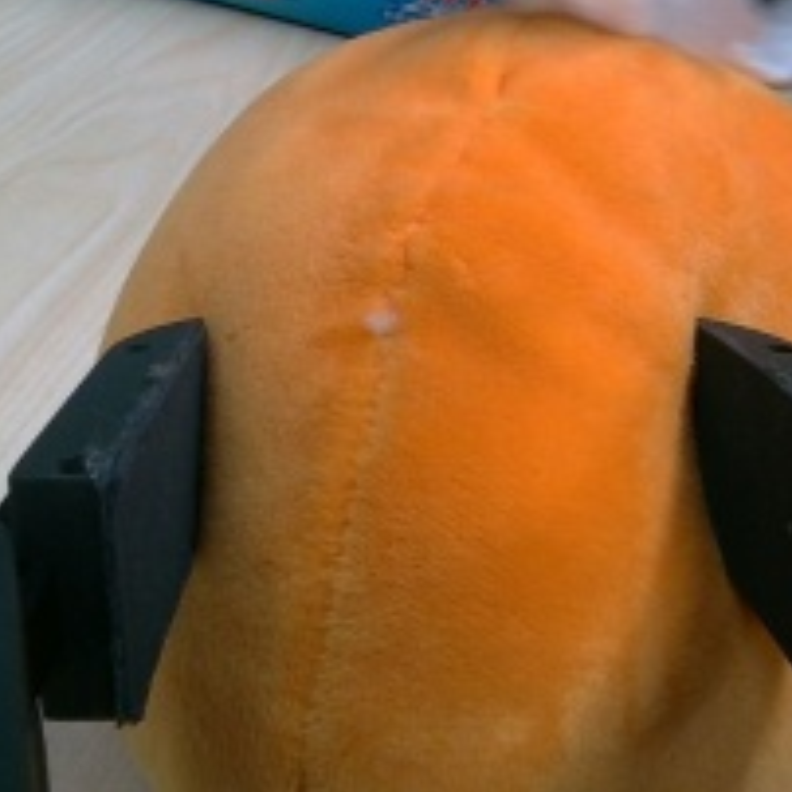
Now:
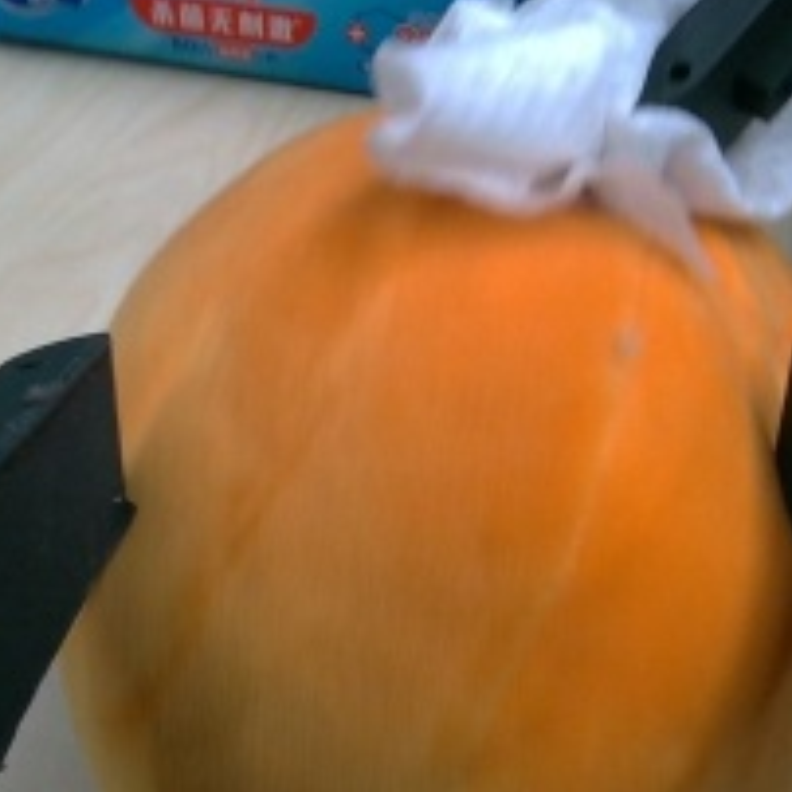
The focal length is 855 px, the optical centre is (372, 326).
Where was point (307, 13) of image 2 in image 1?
out of view
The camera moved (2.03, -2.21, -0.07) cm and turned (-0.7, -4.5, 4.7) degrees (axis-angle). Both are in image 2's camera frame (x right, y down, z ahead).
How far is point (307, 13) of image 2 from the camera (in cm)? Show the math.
In image 1: out of view, so can't triangulate
Depth ≈ 26.8 cm
